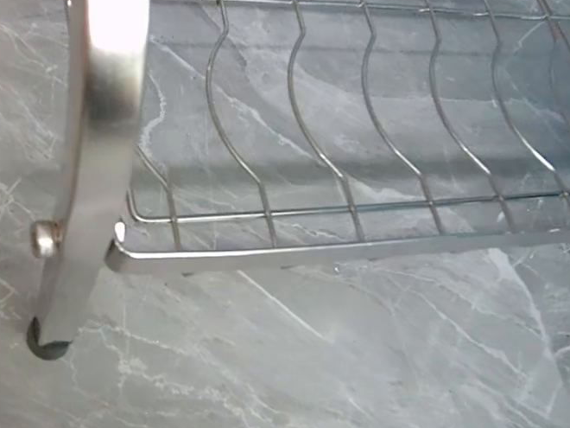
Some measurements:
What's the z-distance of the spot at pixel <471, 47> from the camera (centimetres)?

It's about 38.3 centimetres away.

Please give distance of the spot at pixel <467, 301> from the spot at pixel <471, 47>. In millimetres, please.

About 154 millimetres.

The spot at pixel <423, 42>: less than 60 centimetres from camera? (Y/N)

Y.

